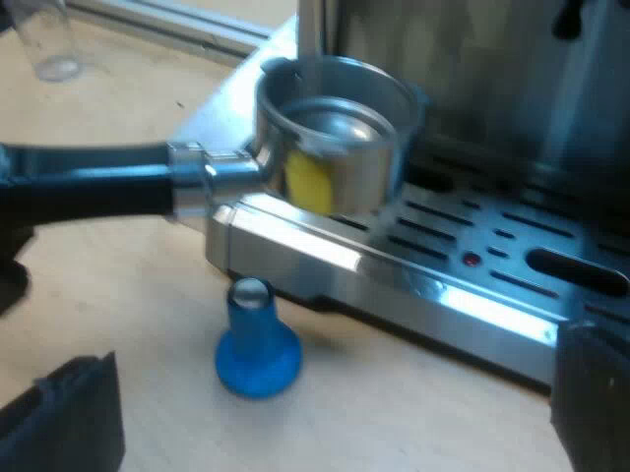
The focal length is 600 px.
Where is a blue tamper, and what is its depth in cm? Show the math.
Pixel: (255, 345)
Endpoints: (224, 332), (302, 349)
Span in pixels = √((302 - 224)² + (349 - 332)²) = 80 px
True span ≈ 4.7 cm
Depth = focal length × true span / span in pixels = 600 × 4.7 / 80 = 35.2 cm
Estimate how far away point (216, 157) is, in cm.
21.4
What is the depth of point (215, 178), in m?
0.21
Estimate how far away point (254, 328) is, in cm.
30.9
